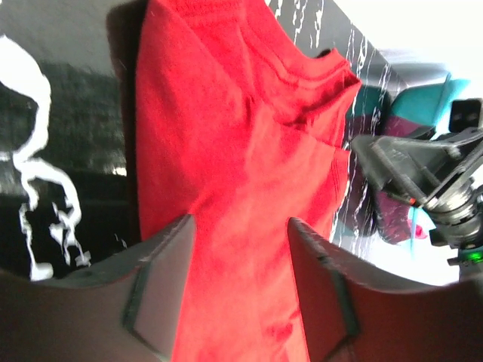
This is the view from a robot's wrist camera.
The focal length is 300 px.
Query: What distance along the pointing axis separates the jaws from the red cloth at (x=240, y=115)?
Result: Roughly 5.2 cm.
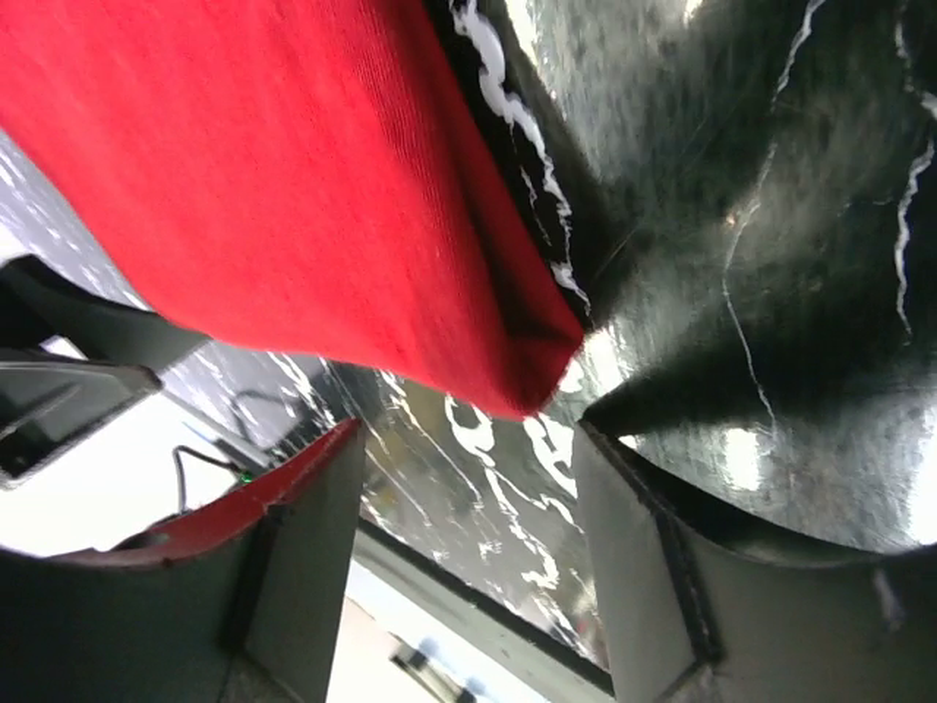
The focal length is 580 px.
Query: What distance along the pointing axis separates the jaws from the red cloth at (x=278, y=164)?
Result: Roughly 4.0 cm.
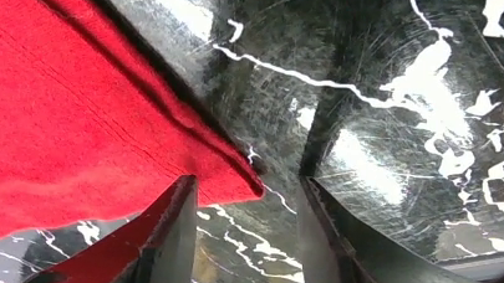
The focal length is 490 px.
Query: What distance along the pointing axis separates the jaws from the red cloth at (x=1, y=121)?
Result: Roughly 1.9 cm.
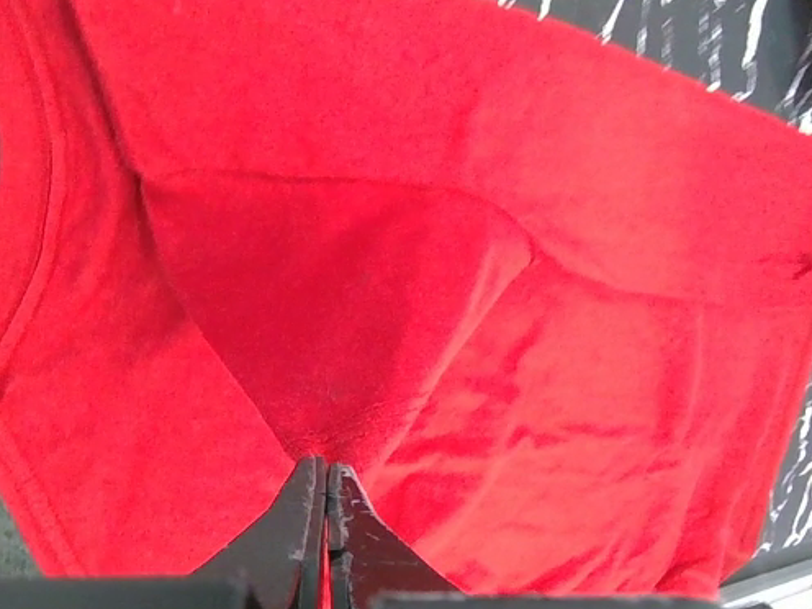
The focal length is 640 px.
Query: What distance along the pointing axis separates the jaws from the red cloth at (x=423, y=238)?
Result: Roughly 17.2 cm.
